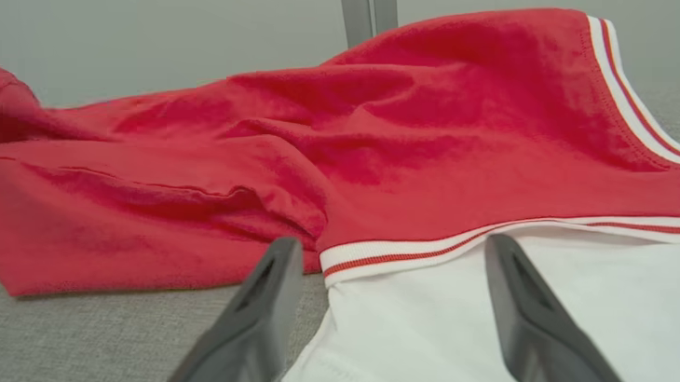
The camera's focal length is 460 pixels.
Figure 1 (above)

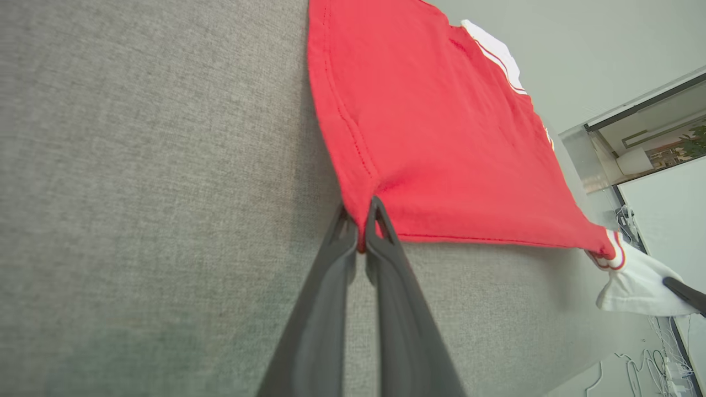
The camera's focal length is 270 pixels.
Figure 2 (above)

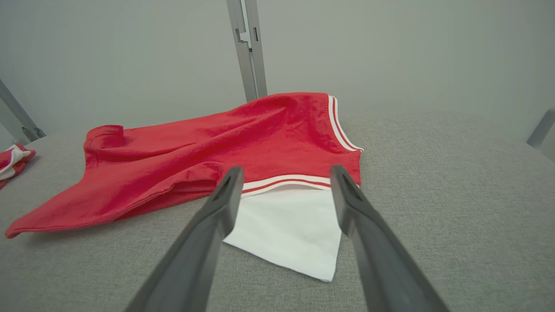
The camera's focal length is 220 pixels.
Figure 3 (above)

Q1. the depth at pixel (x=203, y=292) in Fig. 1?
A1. ~8.4 inches

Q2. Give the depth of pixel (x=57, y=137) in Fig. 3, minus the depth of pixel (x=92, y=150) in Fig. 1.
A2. 8.6 inches

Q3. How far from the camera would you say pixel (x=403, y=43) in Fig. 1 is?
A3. ~12.4 inches

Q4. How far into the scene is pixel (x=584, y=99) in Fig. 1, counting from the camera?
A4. ~9.8 inches

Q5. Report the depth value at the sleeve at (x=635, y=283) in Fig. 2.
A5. ~9.6 inches

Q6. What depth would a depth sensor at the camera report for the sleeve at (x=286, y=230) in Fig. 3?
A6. ~8.7 inches

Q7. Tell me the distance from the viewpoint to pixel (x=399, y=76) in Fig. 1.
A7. ~11.6 inches

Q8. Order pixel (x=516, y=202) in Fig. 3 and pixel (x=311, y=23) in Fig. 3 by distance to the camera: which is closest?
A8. pixel (x=516, y=202) in Fig. 3

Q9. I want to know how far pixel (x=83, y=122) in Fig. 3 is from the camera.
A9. ~33.9 inches

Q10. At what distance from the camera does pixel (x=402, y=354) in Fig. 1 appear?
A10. ~6.5 inches

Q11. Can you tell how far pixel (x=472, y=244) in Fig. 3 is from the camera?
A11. ~7.9 inches

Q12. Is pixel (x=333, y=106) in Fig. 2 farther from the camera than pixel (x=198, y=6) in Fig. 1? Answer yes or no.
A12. no

